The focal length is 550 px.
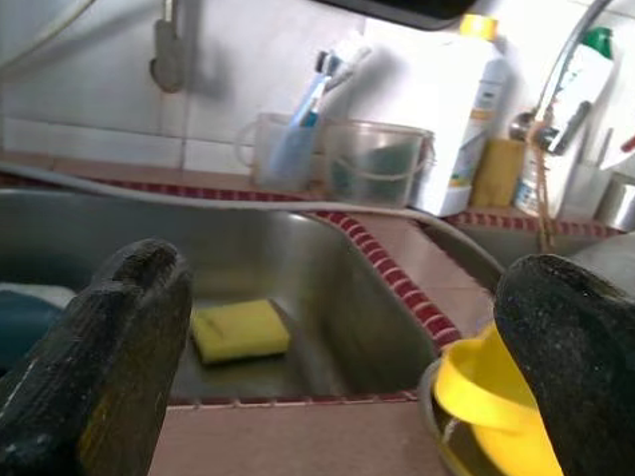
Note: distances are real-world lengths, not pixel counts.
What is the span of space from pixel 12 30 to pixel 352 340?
45.2 cm

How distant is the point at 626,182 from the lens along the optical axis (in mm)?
754

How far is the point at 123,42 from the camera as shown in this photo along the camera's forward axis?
1.822 feet

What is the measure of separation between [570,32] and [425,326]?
506 millimetres

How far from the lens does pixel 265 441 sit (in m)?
0.255

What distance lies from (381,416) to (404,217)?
352mm

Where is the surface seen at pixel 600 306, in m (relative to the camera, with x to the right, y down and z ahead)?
(0.041, 0.010, 0.078)

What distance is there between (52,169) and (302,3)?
32.1 centimetres

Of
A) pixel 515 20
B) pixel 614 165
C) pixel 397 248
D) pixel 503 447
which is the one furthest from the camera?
pixel 614 165

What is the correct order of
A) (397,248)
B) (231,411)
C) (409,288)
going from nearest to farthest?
(231,411) → (409,288) → (397,248)

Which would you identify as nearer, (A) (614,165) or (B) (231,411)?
(B) (231,411)

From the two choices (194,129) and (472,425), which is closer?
(472,425)

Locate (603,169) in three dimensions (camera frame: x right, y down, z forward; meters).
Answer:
(0.392, -0.095, 0.742)

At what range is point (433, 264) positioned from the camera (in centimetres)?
50.6

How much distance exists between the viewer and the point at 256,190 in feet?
1.968

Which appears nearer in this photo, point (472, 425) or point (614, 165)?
point (472, 425)

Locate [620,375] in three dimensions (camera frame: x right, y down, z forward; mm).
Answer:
(39, 17, 69)

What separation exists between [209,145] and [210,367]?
0.253 meters

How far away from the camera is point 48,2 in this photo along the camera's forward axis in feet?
1.713

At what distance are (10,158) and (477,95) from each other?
0.499 metres

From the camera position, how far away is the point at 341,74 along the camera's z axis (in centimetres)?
55.7

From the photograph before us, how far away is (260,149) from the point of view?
0.596 metres

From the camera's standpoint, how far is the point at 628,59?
29.37 inches
